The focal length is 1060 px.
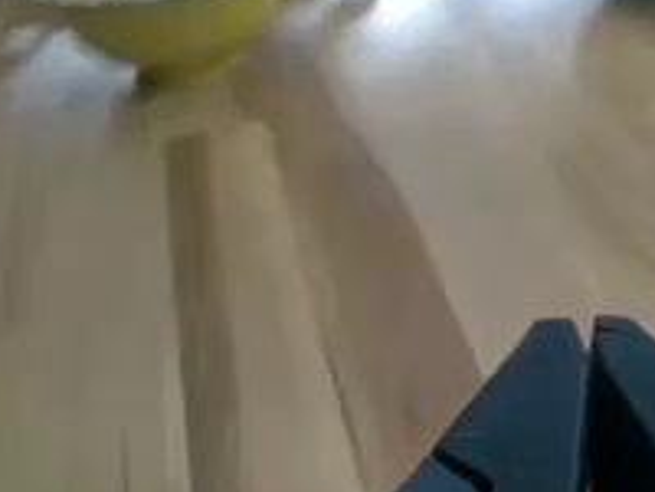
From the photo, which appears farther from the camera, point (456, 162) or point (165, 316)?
point (456, 162)

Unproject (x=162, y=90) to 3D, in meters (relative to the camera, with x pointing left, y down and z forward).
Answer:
(0.074, -0.072, 0.505)

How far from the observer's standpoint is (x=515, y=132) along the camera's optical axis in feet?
1.450

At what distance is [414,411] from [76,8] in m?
0.258

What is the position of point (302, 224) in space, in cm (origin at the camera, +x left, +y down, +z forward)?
(0.7, -0.8, 40.3)

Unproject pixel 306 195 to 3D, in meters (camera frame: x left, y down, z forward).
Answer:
(0.006, -0.020, 0.418)

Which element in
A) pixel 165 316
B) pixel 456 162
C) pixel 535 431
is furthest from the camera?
pixel 456 162

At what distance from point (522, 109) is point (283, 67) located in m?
0.122

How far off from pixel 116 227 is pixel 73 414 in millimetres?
100

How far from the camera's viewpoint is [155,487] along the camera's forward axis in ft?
0.998

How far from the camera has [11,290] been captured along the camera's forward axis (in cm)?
38.8

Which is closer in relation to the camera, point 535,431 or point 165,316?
point 535,431

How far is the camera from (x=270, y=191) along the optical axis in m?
0.423

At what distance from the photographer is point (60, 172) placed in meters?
0.451

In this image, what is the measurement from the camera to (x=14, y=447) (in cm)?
32.5

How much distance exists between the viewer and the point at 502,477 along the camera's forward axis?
70 millimetres

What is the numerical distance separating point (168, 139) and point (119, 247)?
0.255 ft

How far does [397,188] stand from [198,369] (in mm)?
115

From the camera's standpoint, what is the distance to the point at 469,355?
33.2cm

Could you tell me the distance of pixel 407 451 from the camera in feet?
0.993

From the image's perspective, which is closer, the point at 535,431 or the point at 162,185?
the point at 535,431

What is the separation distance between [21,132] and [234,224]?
0.130 meters

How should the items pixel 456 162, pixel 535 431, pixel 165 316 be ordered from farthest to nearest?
pixel 456 162 > pixel 165 316 > pixel 535 431
